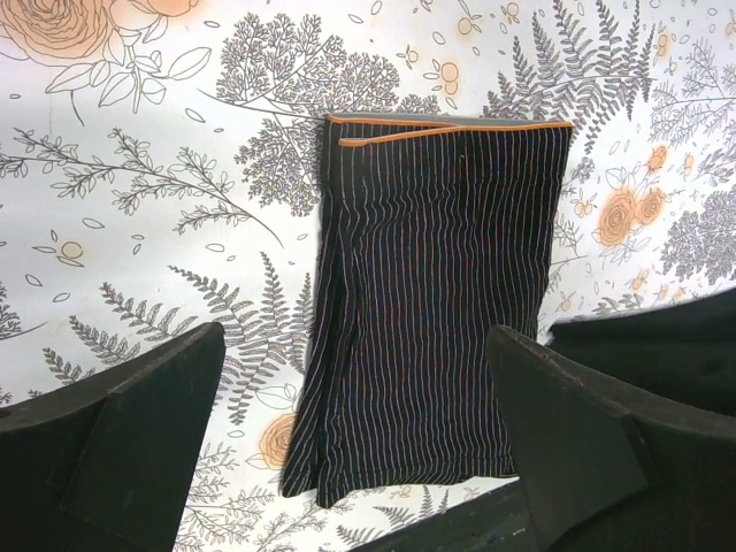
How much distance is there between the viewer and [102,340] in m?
0.204

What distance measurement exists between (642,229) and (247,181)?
324 millimetres

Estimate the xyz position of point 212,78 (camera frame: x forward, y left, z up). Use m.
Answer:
(0.191, 0.062, 0.086)

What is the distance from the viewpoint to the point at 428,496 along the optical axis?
35.2 cm

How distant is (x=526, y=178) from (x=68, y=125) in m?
0.235

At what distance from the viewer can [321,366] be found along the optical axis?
0.851ft

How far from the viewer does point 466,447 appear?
1.078 ft

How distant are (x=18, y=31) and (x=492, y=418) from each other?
0.331 m

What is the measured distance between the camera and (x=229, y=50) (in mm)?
190

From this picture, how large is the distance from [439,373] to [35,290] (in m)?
0.226

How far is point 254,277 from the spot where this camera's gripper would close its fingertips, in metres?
0.096

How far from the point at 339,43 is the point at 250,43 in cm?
4.2

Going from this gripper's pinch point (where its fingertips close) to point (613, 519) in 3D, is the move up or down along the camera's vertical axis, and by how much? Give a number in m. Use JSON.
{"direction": "down", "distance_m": 0.024}

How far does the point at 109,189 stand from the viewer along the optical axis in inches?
7.34

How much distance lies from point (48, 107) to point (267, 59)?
3.48 inches

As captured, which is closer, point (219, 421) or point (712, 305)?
point (712, 305)

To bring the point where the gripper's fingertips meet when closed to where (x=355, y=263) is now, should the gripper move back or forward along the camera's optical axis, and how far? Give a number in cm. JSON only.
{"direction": "forward", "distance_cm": 9.6}

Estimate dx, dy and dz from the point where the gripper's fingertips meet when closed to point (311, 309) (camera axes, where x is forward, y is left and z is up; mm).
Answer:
(99, 25, 2)

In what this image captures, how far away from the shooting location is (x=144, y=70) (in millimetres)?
179

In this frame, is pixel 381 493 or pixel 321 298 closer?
pixel 321 298

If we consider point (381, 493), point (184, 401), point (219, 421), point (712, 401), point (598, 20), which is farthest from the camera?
point (381, 493)

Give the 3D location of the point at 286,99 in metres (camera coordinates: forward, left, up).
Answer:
(0.207, 0.033, 0.083)

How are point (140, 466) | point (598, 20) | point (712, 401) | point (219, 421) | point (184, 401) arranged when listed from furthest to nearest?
point (598, 20) > point (219, 421) > point (712, 401) > point (184, 401) > point (140, 466)

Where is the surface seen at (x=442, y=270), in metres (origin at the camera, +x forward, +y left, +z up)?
(0.272, -0.050, 0.006)

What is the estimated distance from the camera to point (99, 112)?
0.176m

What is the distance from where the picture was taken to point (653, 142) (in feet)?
1.106
